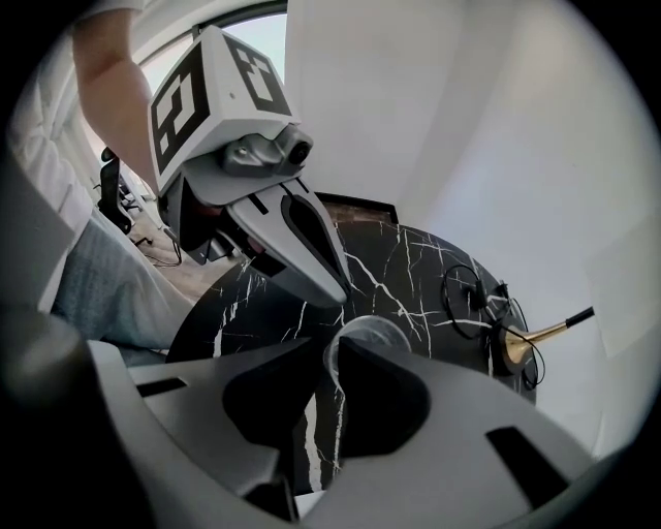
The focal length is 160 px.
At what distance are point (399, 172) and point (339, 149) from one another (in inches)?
20.93

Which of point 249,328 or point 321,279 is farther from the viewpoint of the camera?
point 249,328

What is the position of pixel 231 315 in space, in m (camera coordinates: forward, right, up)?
(0.219, -0.160, -0.085)

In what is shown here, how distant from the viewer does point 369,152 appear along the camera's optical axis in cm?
106.3

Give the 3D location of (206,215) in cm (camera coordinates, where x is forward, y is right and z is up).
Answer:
(10.5, -10.3, 3.9)

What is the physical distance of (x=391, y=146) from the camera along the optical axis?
990 mm

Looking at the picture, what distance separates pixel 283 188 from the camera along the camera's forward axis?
12.3 centimetres

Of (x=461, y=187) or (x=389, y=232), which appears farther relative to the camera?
(x=461, y=187)

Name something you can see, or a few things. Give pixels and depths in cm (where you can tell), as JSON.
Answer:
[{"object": "black marble table", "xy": [413, 269], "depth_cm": 29.7}, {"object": "clear cup", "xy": [370, 335]}]

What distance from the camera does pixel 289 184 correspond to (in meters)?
0.13

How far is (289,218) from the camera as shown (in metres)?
0.12

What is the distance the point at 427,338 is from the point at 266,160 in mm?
314

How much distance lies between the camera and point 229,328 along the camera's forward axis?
0.21 meters

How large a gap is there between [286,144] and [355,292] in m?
0.23

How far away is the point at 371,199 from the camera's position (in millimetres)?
1432

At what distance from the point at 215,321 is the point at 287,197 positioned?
230 mm

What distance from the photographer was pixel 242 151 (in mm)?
86

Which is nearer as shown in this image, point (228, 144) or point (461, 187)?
point (228, 144)
